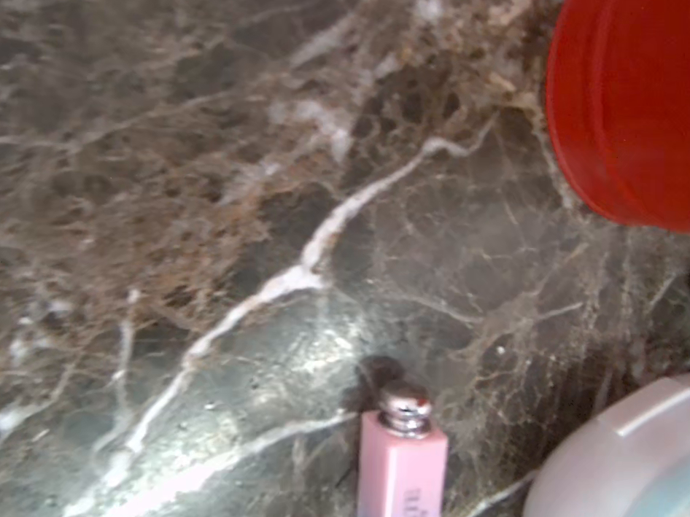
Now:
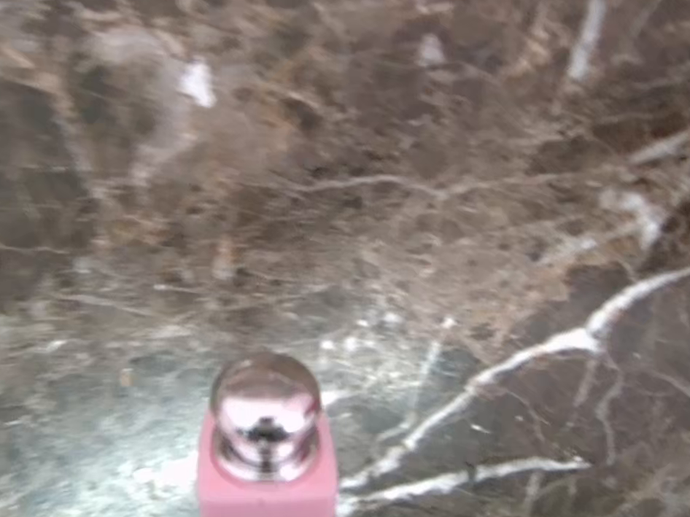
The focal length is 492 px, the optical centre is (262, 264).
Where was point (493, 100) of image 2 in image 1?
[99, 22]
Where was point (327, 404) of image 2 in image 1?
[12, 427]
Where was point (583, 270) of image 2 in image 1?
[276, 199]
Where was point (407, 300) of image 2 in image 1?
[72, 281]
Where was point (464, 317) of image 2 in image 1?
[151, 285]
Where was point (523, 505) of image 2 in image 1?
[294, 478]
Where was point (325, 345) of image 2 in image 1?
out of view
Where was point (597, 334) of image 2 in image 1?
[316, 268]
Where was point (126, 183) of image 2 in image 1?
out of view
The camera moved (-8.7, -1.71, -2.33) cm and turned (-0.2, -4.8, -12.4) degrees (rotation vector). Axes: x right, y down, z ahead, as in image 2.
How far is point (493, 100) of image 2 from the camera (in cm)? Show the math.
Same point in image 1: (99, 22)
Lens distortion: small, but non-square pixels can throw off triangulation
Depth by eye ≈ 14.8 cm
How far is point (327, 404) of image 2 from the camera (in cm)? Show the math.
Same point in image 1: (12, 427)
Lens distortion: small, but non-square pixels can throw off triangulation
Depth by eye ≈ 16.6 cm
